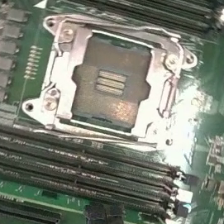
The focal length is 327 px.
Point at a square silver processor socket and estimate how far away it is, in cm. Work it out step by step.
Location: (108, 83)
Opposite edges: (100, 139), (119, 24)
Size in pixels = √((119 − 100)² + (139 − 24)²) = 117 px
Actual size ≈ 7.5 cm
Depth = focal length × actual size ÷ size in pixels = 327 × 7.5 ÷ 117 = 21.0 cm
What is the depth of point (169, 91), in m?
0.211
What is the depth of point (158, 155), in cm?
21.6
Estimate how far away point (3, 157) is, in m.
0.211
